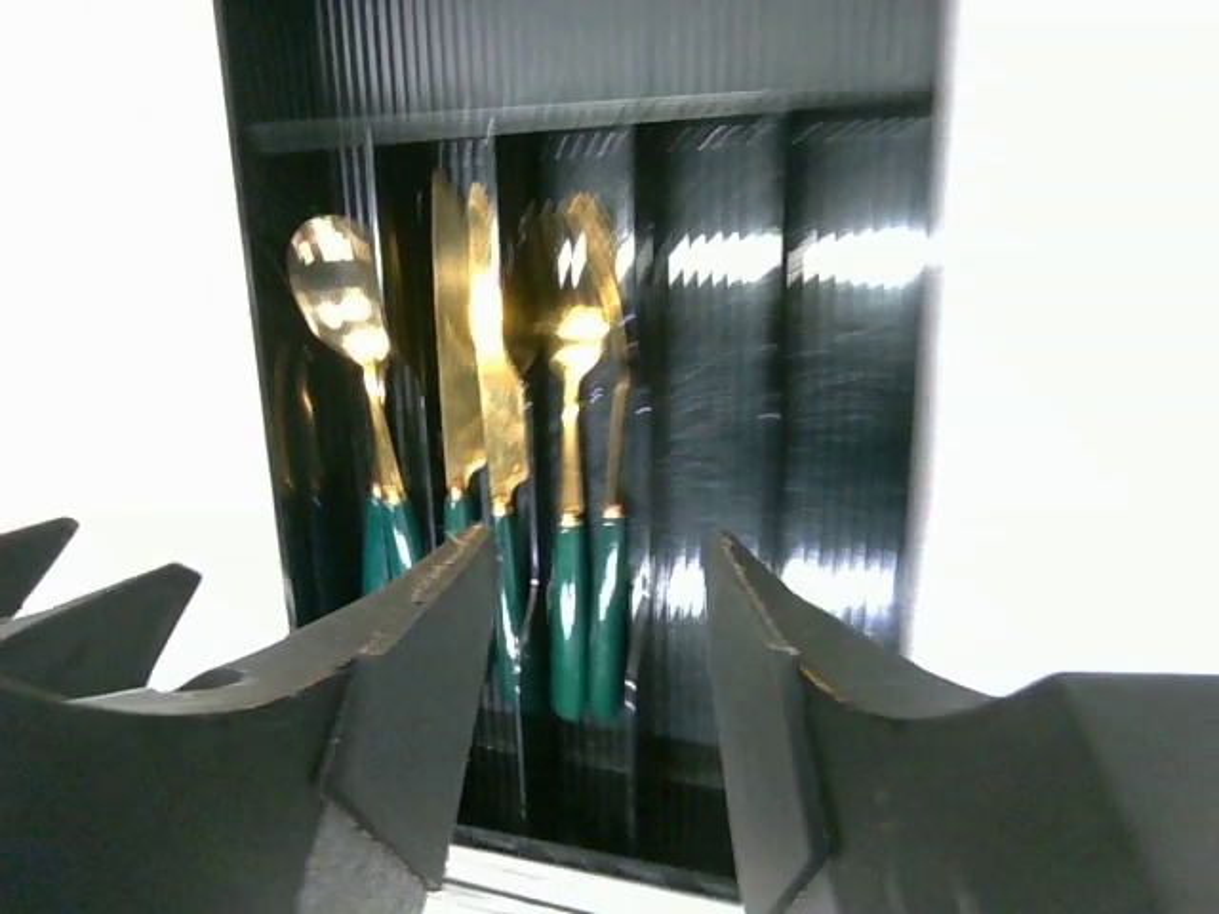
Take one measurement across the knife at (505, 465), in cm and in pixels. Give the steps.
True size ≈ 19.3 cm
Opposite edges: (482, 186), (526, 706)
Size in the image = sqrt((526 - 482)^2 + (706 - 186)^2) = 522 px
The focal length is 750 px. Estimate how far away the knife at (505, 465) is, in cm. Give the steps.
Depth = focal length * true size / size in the image = 750 * 19.3 / 522 = 27.7 cm
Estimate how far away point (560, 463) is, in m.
0.277
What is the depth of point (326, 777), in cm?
6.8
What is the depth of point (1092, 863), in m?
0.031
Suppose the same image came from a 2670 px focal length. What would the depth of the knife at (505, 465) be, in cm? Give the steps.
Depth = focal length * true size / size in the image = 2670 * 19.3 / 522 = 98.7 cm
